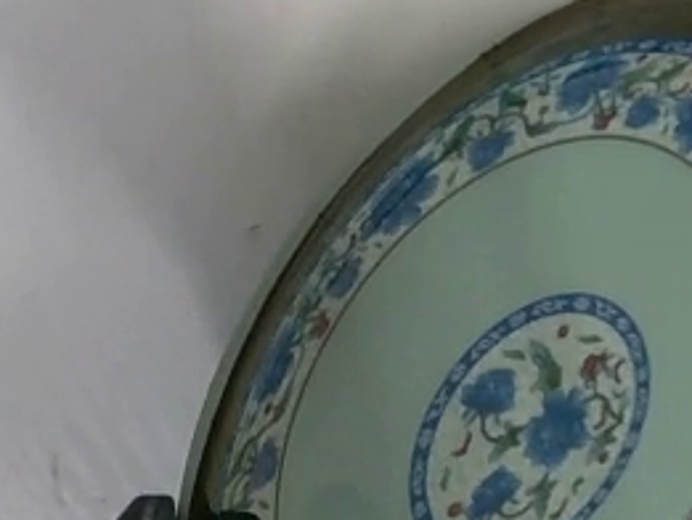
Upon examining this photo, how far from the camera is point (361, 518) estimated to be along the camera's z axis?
0.18 metres

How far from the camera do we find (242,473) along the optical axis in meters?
0.17

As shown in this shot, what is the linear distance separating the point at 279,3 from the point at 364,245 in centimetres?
3.9

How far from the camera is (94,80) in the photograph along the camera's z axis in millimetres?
160

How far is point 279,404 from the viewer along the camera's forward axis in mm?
170

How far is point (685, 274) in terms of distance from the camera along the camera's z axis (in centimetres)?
19.4

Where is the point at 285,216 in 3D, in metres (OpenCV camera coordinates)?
(-0.010, -0.007, 0.173)

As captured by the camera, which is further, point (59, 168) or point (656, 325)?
point (656, 325)

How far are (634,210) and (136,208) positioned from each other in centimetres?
8.4

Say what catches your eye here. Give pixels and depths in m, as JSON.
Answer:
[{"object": "patterned plate", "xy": [552, 375], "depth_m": 0.190}]

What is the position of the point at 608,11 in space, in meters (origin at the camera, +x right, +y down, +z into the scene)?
(0.040, -0.037, 0.173)

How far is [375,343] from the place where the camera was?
0.17 meters

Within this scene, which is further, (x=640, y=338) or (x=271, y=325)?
(x=640, y=338)

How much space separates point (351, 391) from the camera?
176mm

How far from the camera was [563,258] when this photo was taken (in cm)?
18.4

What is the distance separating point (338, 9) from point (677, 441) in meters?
0.10

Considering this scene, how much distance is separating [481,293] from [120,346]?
2.42 inches
